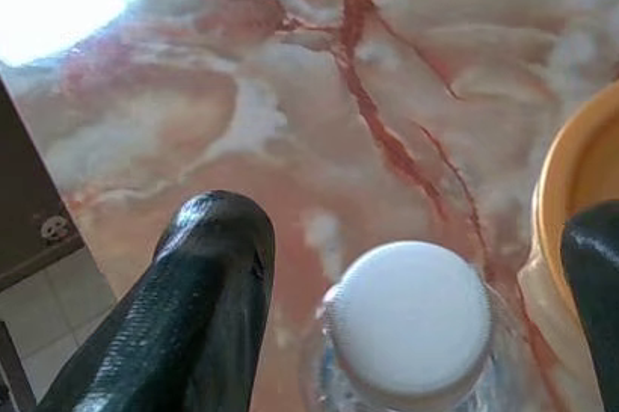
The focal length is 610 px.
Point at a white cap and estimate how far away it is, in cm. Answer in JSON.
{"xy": [409, 320], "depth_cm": 9.6}
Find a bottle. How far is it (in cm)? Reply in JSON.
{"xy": [409, 373], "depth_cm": 9.3}
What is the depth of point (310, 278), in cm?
24.2
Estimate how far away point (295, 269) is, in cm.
24.4
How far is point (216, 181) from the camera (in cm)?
26.3
